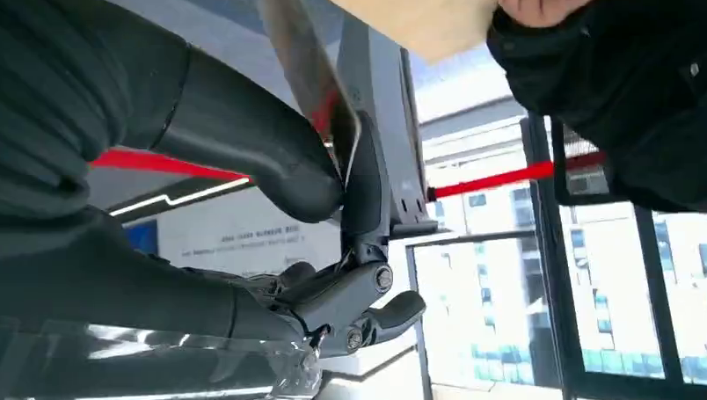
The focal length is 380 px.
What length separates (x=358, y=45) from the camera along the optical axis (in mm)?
1351

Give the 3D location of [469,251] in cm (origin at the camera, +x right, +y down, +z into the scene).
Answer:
(117.7, 52.9, 385.1)

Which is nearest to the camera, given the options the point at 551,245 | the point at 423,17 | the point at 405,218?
the point at 423,17

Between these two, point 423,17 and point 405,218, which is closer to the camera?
point 423,17

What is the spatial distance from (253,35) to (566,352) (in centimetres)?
325.5

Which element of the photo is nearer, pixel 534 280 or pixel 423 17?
pixel 423 17

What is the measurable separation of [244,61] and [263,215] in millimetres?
2214

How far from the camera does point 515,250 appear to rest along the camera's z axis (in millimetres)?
3549

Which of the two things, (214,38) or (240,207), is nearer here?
(214,38)

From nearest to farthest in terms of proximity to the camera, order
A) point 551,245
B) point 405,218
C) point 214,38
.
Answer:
1. point 405,218
2. point 214,38
3. point 551,245

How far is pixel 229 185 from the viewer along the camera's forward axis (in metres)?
4.378

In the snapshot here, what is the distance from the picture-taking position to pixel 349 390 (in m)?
3.292

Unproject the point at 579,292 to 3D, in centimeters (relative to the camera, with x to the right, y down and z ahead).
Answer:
(186.9, 76.6, 310.6)

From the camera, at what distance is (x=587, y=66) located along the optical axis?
565mm

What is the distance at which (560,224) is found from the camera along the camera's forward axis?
123.83 inches

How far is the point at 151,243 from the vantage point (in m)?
5.456

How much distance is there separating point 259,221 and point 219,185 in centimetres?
84.8

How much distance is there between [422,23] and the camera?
0.509 meters

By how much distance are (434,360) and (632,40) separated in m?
3.999

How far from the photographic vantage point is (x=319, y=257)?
11.523 ft

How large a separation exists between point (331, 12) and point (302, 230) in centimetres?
230.6

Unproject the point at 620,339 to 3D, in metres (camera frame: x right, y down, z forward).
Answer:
(2.074, 1.088, 2.897)

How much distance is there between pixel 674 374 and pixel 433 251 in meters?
2.134
